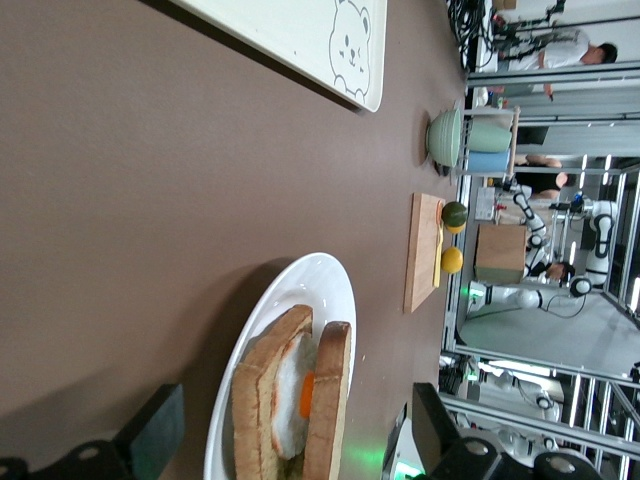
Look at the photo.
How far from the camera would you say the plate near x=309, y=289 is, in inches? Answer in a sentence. The z-distance from the camera to the plate near x=309, y=289 is 13.0 inches.
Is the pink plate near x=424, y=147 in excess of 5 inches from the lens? I can't find the pink plate in this picture.
